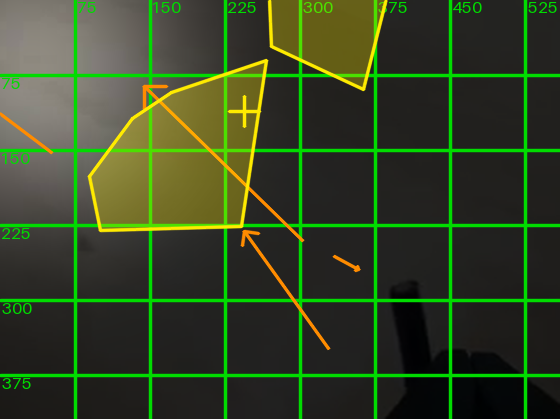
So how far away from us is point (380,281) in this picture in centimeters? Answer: I'd estimate 14.5 centimetres.
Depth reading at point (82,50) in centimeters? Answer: Its depth is about 19.6 centimetres.
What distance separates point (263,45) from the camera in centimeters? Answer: I'd estimate 17.0 centimetres.
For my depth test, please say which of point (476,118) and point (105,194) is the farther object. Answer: Point (105,194) is further.
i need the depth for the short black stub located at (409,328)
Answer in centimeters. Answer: About 13.7 centimetres.
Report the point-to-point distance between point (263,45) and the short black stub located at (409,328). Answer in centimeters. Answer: It's about 7.7 centimetres.
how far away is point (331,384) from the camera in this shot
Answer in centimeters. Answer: It's 14.6 centimetres away.
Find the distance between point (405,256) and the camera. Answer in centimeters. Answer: That's 14.3 centimetres.
